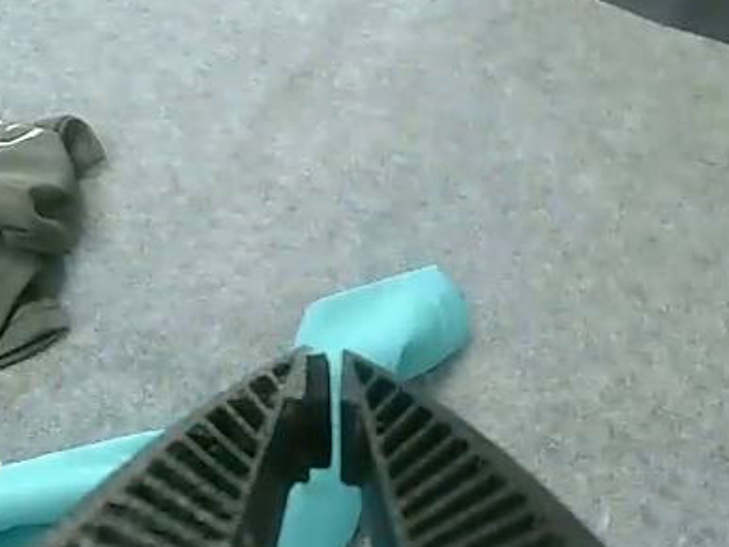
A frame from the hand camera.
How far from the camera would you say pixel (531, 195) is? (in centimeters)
40.3 cm.
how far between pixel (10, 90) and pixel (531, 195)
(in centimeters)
28.5 cm.
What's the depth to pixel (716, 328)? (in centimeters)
36.3 cm.
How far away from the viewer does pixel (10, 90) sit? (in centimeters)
46.5 cm.
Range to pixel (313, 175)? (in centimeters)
42.0 cm.
